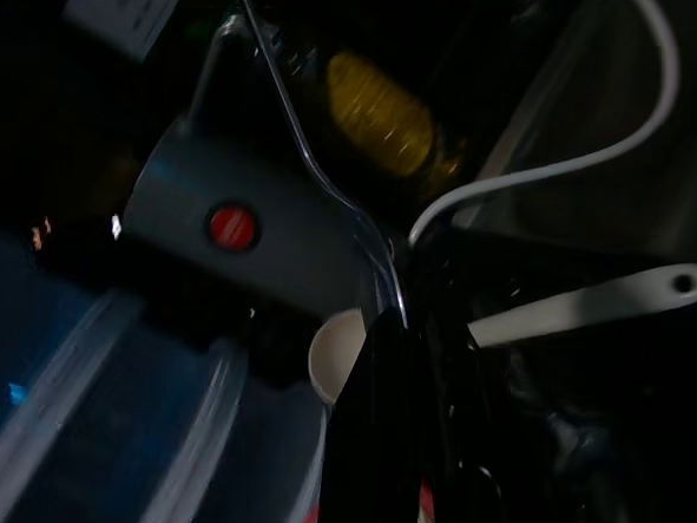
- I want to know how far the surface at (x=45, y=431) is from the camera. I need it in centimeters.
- About 29.9 centimeters from the camera.
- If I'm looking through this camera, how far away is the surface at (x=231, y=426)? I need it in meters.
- Somewhere near 0.340 meters.
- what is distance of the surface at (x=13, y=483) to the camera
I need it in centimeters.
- 28.8 centimeters, roughly.
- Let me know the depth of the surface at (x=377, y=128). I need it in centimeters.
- It's roughly 47.1 centimeters from the lens.
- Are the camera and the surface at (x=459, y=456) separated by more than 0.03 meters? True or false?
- True
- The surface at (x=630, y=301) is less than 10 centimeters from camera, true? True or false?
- False
